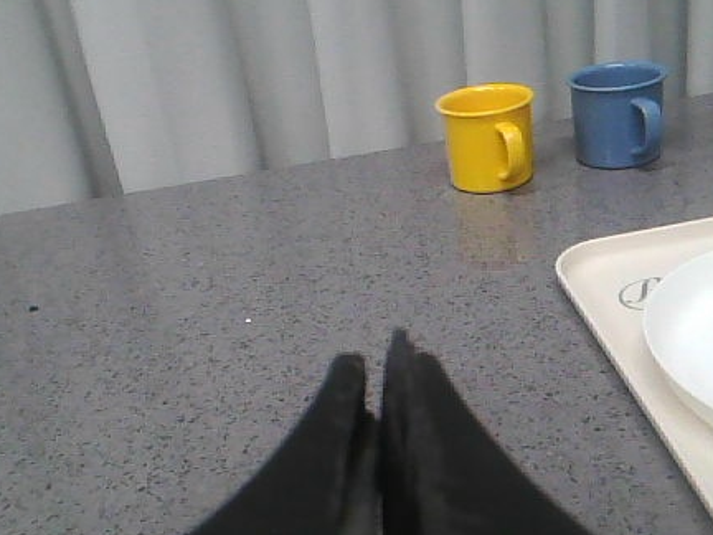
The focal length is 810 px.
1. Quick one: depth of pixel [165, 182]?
Depth: 30.1 inches.
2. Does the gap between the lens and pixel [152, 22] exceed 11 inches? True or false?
True.
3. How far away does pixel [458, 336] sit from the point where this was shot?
Pixel [458, 336] sits about 17.9 inches away.
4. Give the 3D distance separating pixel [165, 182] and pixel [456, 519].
28.4 inches or so.
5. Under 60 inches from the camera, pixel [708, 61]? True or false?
True.
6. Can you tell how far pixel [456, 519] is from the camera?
It's roughly 3.0 inches from the lens.
